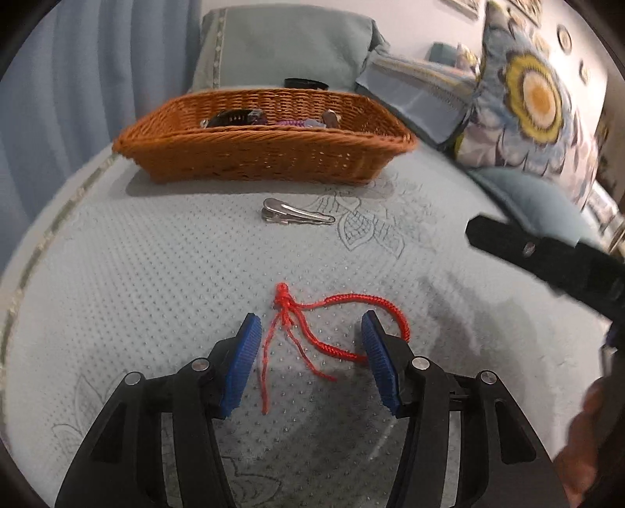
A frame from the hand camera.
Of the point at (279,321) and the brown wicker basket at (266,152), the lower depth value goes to the point at (279,321).
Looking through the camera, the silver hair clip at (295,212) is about 18.0 cm away.
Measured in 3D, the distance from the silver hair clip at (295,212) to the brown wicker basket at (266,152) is 5.9 cm.
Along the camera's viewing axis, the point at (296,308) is 13.3 cm out.
